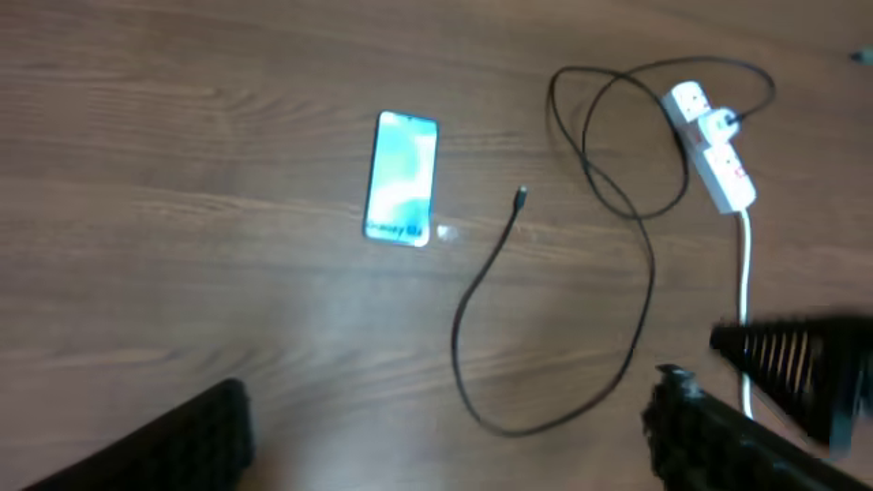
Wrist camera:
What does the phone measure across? approximately 2.9 inches
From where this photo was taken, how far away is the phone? approximately 20.7 inches
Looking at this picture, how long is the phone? approximately 6.3 inches
